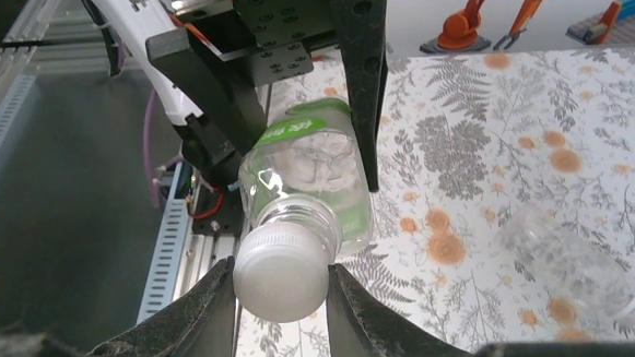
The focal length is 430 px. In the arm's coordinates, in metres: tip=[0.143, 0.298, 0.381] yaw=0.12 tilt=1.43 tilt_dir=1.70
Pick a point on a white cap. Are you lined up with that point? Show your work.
White cap: pixel (281, 268)
Going straight down, the gripper lands at: (282, 271)
Error right in the image ~ 0.001 m
Error up in the image ~ -0.005 m
Image right, in the arm's axes = (cos(yaw), sin(yaw)) = (cos(0.12), sin(0.12)) = (0.993, 0.120)
Image up, in the arm's axes = (-sin(yaw), cos(yaw)) = (-0.120, 0.993)
Move = error right * image right + error up * image up = 0.001 * (0.993, 0.120) + (-0.005) * (-0.120, 0.993) = (0.002, -0.005) m
Target = tip + move = (0.143, 0.298) + (0.002, -0.005) = (0.145, 0.293) m
Distance to move = sqrt(0.002**2 + (-0.005)**2) = 0.005 m
Lined up (within 0.02 m)? 0.005 < 0.02, so yes
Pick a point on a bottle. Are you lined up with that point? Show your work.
Bottle: pixel (305, 197)
Going straight down, the gripper lands at: (282, 271)
Error right in the image ~ 0.008 m
Error up in the image ~ 0.035 m
Image right, in the arm's axes = (cos(yaw), sin(yaw)) = (cos(0.12), sin(0.12)) = (0.993, 0.120)
Image up, in the arm's axes = (-sin(yaw), cos(yaw)) = (-0.120, 0.993)
Move = error right * image right + error up * image up = 0.008 * (0.993, 0.120) + 0.035 * (-0.120, 0.993) = (0.004, 0.036) m
Target = tip + move = (0.143, 0.298) + (0.004, 0.036) = (0.147, 0.334) m
Distance to move = sqrt(0.004**2 + 0.036**2) = 0.036 m
Lined up (within 0.02 m)? 0.036 >= 0.02, so no
